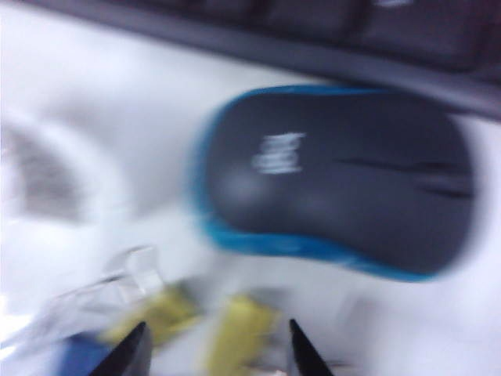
If the mouse swapped spots with whatever lies at the centre of the frame, would the mouse head right or left?
A: right
B: left
-> B
Is the part of the keyboard at (432,48) lost if only the right half of the frame is kept?
A: no
B: yes
-> A
To blur out the mouse for privacy, which half of the image can stay sharp, left or right?
A: left
B: right
-> A
